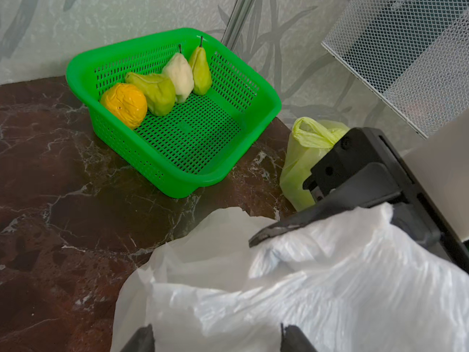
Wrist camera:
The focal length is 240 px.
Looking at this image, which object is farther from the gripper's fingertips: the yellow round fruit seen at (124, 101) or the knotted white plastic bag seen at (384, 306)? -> yellow round fruit
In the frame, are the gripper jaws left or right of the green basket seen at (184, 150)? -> right
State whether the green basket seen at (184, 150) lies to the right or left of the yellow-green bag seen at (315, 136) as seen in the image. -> left
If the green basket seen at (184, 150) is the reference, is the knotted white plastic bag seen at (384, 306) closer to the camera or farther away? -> closer
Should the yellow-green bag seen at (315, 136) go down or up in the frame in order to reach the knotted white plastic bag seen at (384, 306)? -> down
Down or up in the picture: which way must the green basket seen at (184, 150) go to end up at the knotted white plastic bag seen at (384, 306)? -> down
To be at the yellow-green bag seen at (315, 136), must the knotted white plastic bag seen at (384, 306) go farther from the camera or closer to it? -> farther
